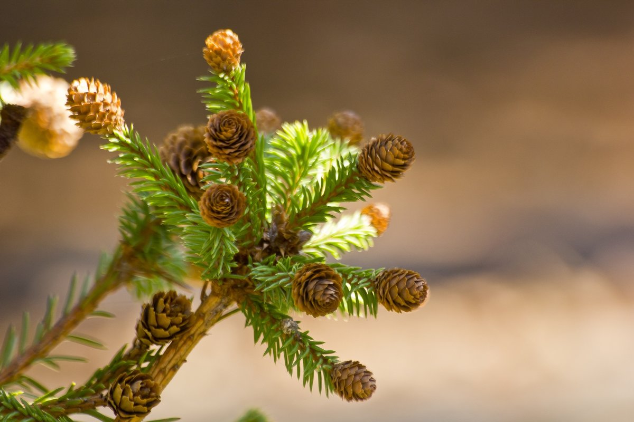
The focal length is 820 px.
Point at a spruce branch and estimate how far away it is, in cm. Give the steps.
Pixel: (289, 344)
Endpoints: (244, 301), (332, 386)
Apparent size = sqrt((332 - 244)^2 + (386 - 301)^2) = 122 px
Physical size ≈ 4.6 cm
Distance from the camera = focal length * physical size / apparent size = 820 * 4.6 / 122 = 30.9 cm
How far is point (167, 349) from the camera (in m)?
0.323
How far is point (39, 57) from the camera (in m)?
0.332
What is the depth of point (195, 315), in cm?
32.6
